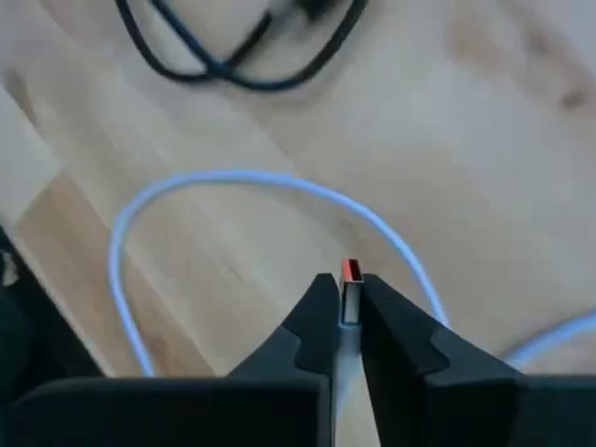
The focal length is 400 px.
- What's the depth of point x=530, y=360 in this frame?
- 13.8 cm
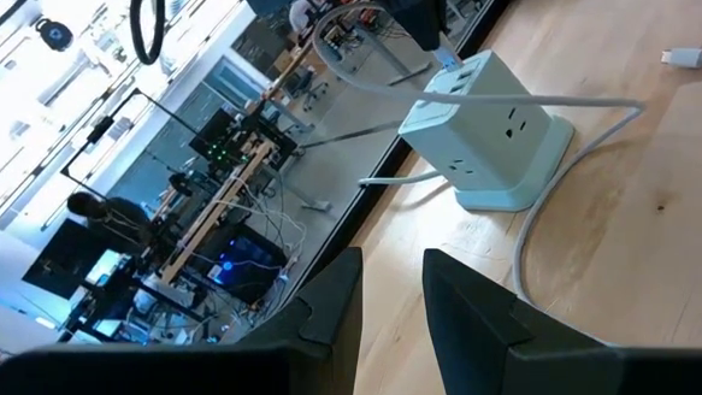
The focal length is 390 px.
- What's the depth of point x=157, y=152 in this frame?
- 380.1 cm
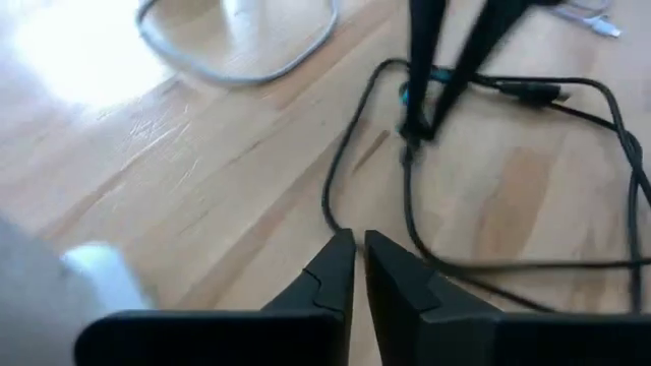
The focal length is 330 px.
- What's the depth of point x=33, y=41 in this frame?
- 25.5 cm
